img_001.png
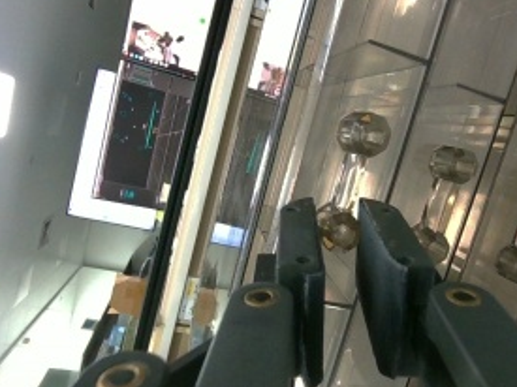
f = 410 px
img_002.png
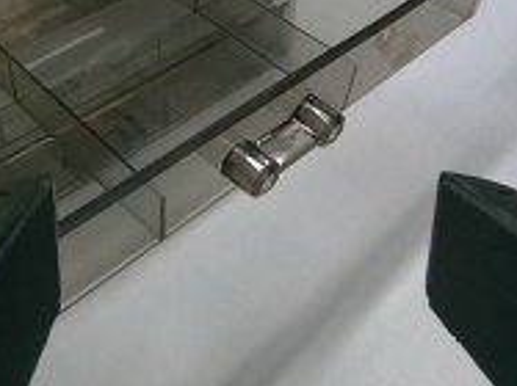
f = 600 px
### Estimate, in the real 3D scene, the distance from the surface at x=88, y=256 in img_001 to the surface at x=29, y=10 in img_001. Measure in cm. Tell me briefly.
201 cm

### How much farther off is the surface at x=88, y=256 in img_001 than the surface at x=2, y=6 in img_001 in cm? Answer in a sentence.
My estimate is 113 cm.

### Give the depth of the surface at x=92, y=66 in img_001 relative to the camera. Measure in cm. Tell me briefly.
Roughly 379 cm from the viewpoint.

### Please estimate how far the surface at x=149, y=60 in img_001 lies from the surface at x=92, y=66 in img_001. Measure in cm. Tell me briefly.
Looks like 239 cm.

